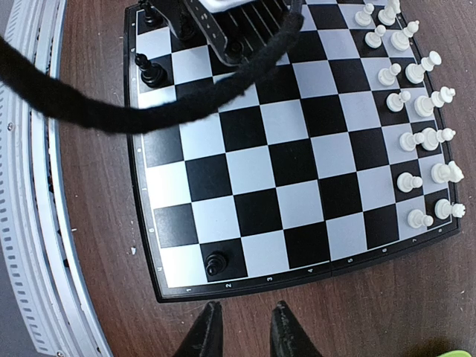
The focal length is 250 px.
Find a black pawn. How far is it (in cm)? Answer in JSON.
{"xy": [216, 262], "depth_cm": 17.4}
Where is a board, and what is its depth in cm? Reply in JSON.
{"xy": [280, 182], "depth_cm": 18.3}
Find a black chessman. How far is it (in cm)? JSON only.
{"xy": [154, 74], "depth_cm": 18.2}
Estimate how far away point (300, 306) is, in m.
0.193
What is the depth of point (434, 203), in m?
0.176
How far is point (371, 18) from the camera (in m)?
0.187
